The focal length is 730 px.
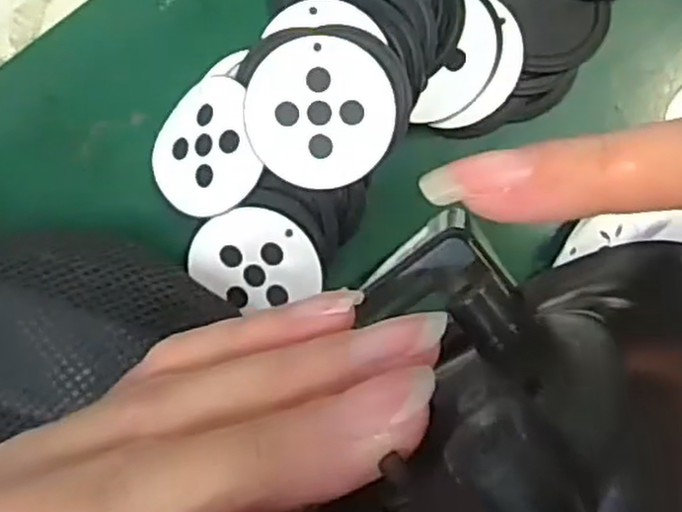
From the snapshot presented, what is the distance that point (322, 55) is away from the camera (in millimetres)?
298

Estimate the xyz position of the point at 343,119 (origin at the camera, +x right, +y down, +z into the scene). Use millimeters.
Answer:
(1, -57, 302)

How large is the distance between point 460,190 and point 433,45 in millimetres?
227

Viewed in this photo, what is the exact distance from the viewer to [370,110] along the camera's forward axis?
300 millimetres

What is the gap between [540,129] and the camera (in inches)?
21.63

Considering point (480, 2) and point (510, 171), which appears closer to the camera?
point (510, 171)

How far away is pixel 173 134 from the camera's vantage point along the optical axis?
1.098ft

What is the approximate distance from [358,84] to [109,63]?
0.129 metres

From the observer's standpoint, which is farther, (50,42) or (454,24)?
(50,42)

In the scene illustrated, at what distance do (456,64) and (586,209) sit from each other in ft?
0.755

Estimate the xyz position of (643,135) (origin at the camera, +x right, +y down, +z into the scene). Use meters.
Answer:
(0.039, -0.016, 0.093)

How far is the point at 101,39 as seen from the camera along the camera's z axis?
34.7 centimetres

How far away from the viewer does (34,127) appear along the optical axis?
35.0 centimetres

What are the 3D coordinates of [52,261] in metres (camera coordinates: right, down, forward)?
(-0.117, 0.001, 0.305)

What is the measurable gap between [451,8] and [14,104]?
0.211m

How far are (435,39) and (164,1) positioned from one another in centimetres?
13.4

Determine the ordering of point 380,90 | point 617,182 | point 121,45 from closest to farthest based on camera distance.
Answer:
point 617,182
point 380,90
point 121,45

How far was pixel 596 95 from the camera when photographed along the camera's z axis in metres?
0.526

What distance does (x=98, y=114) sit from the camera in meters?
0.347

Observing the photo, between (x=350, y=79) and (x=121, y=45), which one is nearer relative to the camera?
(x=350, y=79)

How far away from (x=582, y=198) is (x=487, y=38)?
23.1cm

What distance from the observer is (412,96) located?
11.92 inches

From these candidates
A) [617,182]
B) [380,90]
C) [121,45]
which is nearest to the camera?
[617,182]
